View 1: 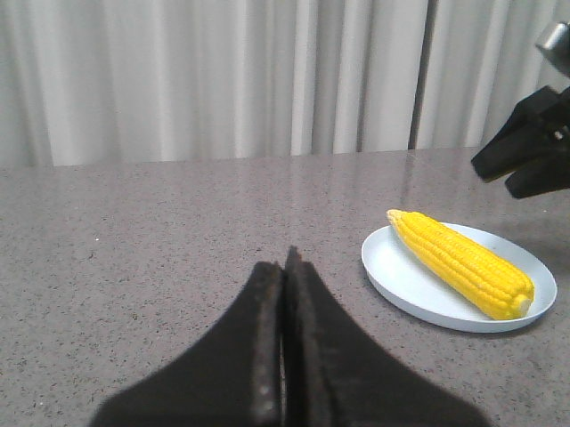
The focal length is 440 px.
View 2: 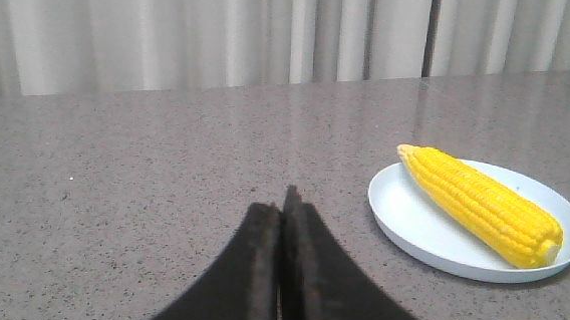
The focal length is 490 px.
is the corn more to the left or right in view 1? right
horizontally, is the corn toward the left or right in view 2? right
